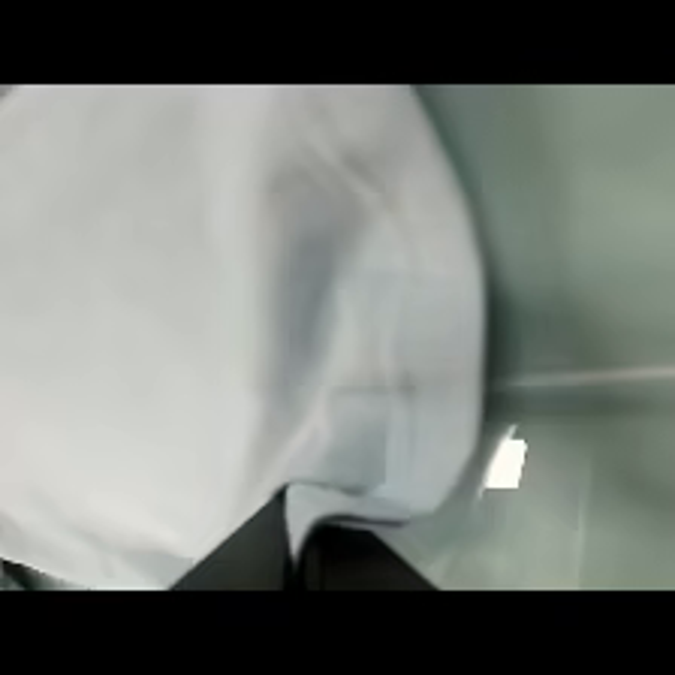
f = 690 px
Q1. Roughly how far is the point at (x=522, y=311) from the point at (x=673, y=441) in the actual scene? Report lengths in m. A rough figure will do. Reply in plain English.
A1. The straight-line distance between the point at (x=522, y=311) and the point at (x=673, y=441) is 0.04 m.

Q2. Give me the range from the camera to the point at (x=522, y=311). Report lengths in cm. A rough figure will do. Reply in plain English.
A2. The distance from the camera to the point at (x=522, y=311) is 15 cm.

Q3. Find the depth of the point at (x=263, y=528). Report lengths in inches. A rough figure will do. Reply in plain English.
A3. The point at (x=263, y=528) appears at a camera distance of 6 in.

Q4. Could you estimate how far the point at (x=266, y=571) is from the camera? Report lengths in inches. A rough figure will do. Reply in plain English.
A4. The point at (x=266, y=571) sits 5 in from the camera.

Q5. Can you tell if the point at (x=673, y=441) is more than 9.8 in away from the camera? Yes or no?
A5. No

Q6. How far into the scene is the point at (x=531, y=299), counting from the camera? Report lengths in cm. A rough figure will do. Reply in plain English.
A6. The distance between the lens and the point at (x=531, y=299) is 15 cm.

